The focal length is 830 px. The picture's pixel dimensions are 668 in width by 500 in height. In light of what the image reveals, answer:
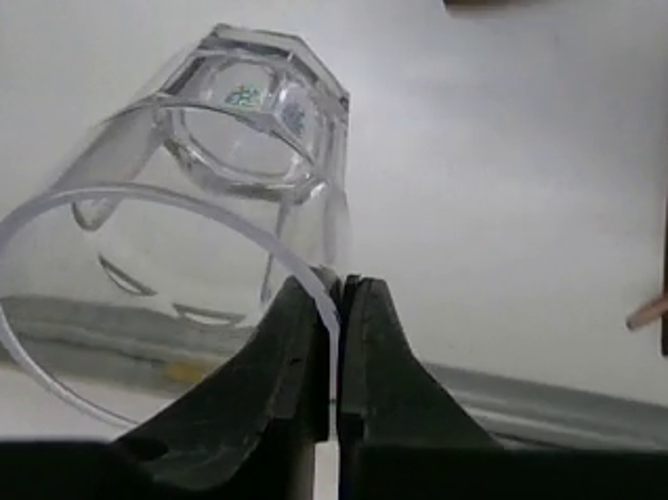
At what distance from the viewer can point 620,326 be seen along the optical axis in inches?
11.37

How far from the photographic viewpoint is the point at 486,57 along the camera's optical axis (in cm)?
25.4

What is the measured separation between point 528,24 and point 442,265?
0.096 metres

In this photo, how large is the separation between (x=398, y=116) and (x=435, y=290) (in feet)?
0.231

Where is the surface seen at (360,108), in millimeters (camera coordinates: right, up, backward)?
(9, 49, -280)

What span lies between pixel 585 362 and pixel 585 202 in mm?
67

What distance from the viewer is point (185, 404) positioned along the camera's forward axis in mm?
91

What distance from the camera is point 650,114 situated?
9.64 inches

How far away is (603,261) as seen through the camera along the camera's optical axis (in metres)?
0.277

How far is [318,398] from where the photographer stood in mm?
102

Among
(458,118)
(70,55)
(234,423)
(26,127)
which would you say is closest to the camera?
(234,423)

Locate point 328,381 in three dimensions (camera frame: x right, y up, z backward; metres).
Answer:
(-0.001, -0.017, -0.108)

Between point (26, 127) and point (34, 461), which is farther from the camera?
point (26, 127)

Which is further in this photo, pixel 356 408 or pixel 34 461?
pixel 356 408

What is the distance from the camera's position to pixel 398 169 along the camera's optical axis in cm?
28.7

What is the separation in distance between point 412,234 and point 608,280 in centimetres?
7.0

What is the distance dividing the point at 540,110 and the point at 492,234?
0.050 meters

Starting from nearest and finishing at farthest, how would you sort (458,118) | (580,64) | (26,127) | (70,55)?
1. (580,64)
2. (458,118)
3. (70,55)
4. (26,127)

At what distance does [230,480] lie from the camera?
0.064 m

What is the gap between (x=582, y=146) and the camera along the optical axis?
0.258 metres

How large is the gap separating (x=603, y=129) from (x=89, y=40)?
0.188 meters

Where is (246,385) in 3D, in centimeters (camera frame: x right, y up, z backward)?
(-1.0, -1.5, -9.6)

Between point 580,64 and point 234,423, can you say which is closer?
point 234,423
